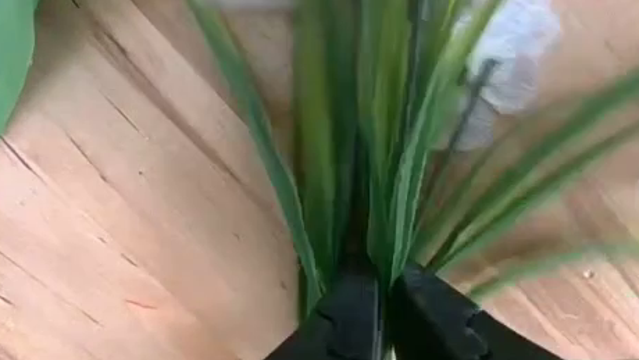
Tell me the distance from the viewpoint to pixel (x=78, y=266).
[1] 2.5 centimeters
[2] 1.2 centimeters
[3] 5.5 centimeters
[4] 11.8 centimeters
Answer: 4
Can you tell if pixel (x=21, y=198) is more than 20 centimeters away from the camera?
[1] No
[2] Yes
Answer: 1
Straight-line distance, pixel (x=498, y=93) to pixel (x=297, y=227)?
[1] 5.8 centimeters
[2] 2.4 centimeters
[3] 3.7 centimeters
Answer: 1
Give the depth of pixel (x=567, y=202) relative to the camera.
[1] 5.5 centimeters
[2] 10.9 centimeters
[3] 7.8 centimeters
[4] 15.4 centimeters
Answer: 2
Looking at this photo, what's the depth of pixel (x=498, y=93)?
[1] 29.4 centimeters
[2] 10.5 centimeters
[3] 17.6 centimeters
[4] 49.2 centimeters
Answer: 2
Can you measure pixel (x=247, y=245) to pixel (x=304, y=3)?
[1] 6.0 centimeters
[2] 1.3 centimeters
[3] 12.8 centimeters
[4] 2.8 centimeters
Answer: 1
Depth of pixel (x=247, y=245) from the viewer?
[1] 5.4 centimeters
[2] 16.9 centimeters
[3] 7.9 centimeters
[4] 11.5 centimeters
Answer: 4
